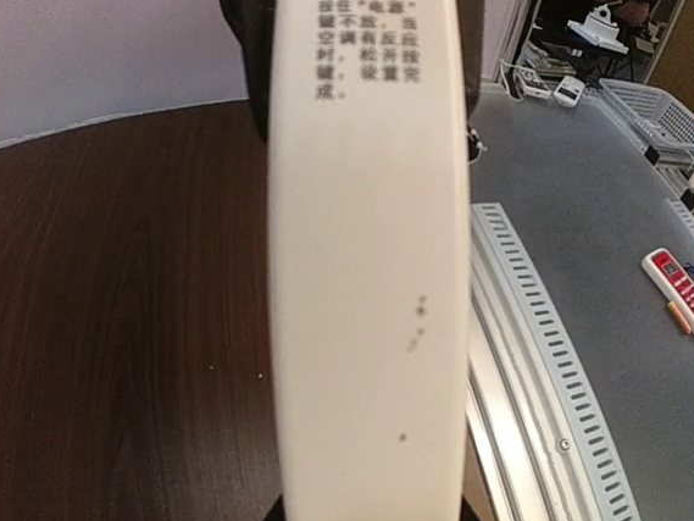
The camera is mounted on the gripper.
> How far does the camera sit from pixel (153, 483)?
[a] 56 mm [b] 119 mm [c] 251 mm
c
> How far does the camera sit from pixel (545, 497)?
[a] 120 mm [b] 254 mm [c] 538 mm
b
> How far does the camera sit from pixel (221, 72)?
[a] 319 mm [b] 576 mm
b
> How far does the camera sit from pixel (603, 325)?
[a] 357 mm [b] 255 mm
a
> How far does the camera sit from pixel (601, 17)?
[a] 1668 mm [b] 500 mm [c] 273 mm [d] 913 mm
d
